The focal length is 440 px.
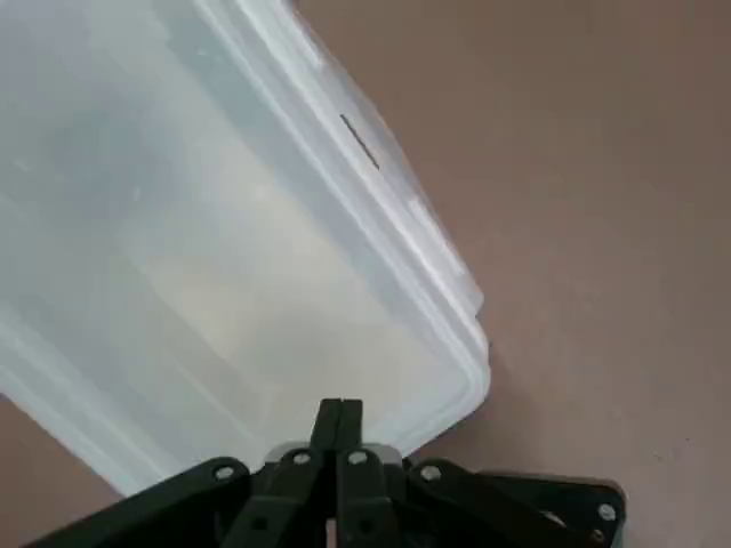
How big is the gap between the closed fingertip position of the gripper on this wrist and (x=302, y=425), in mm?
157

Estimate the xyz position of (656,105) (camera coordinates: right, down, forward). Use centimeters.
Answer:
(18.3, -11.1, 27.9)

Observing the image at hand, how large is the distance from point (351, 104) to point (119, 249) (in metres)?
0.161

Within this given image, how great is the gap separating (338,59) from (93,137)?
0.472ft

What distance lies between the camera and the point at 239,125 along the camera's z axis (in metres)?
0.249

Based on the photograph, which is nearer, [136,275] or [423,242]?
[423,242]

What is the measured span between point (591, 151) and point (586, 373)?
0.160 metres

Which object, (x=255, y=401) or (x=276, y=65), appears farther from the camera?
(x=255, y=401)

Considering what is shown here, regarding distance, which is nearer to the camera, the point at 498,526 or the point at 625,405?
the point at 498,526

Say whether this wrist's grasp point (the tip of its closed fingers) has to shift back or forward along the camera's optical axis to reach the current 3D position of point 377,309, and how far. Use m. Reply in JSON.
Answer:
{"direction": "forward", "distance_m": 0.130}

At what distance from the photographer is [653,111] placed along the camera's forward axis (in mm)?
279

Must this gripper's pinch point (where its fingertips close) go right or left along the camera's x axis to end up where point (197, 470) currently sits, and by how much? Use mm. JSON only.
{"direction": "left", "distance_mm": 32}

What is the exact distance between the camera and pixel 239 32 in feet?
0.475

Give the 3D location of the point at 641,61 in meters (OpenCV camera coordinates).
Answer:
(0.169, -0.135, 0.271)

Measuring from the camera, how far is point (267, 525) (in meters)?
0.078

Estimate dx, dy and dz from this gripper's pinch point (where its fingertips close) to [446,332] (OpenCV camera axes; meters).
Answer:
(0.041, -0.029, 0.029)

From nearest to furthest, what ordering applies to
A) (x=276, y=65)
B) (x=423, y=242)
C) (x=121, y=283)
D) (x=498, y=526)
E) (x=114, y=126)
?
(x=498, y=526) < (x=276, y=65) < (x=423, y=242) < (x=114, y=126) < (x=121, y=283)

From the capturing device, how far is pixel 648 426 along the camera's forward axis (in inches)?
13.64

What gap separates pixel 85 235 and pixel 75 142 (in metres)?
0.052

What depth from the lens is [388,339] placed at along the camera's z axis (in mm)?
291

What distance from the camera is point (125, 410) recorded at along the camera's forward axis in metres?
0.278

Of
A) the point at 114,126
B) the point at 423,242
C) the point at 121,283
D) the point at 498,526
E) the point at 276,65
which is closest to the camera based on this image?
the point at 498,526

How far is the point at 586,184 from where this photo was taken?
28.8cm

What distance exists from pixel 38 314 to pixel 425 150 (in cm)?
25.1

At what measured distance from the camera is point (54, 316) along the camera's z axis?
262 mm

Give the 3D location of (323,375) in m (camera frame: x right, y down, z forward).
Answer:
(-0.029, 0.063, 0.295)

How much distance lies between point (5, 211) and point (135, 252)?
0.072 meters
